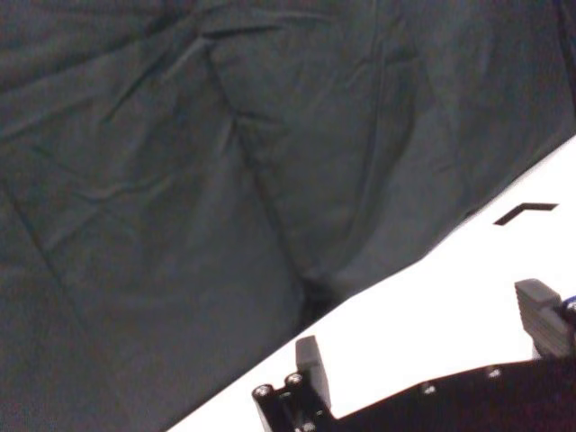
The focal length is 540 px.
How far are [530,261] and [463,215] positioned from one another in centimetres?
11.1

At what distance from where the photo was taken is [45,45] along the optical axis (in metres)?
0.318

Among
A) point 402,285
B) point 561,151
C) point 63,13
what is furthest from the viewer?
point 561,151

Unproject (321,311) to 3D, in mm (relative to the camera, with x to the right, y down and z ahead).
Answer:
(25, 78, 493)

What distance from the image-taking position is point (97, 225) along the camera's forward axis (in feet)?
1.148

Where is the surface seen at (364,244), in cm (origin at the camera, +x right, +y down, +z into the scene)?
(6.3, 1.6, 48.3)

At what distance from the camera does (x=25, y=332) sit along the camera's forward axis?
335 mm

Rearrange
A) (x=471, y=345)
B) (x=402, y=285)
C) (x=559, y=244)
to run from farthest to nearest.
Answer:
(x=402, y=285)
(x=559, y=244)
(x=471, y=345)

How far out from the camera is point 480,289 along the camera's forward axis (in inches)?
16.46

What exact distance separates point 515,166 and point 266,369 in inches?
13.06

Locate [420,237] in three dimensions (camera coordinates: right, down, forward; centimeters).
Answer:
(11.7, 1.0, 50.1)

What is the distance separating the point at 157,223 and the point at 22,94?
0.115 meters

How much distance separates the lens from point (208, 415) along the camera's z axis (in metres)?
0.411

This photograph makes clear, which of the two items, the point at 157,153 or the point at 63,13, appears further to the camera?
the point at 157,153

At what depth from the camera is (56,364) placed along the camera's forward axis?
351 mm

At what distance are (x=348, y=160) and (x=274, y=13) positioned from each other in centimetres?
13.1

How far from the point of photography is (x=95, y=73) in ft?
1.115

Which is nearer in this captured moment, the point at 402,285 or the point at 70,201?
the point at 70,201

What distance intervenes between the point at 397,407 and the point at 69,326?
0.909 ft

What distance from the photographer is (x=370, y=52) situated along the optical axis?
451mm

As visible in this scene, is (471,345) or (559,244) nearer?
(471,345)

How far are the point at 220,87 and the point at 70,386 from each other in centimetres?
23.3

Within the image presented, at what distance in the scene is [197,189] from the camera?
15.61 inches
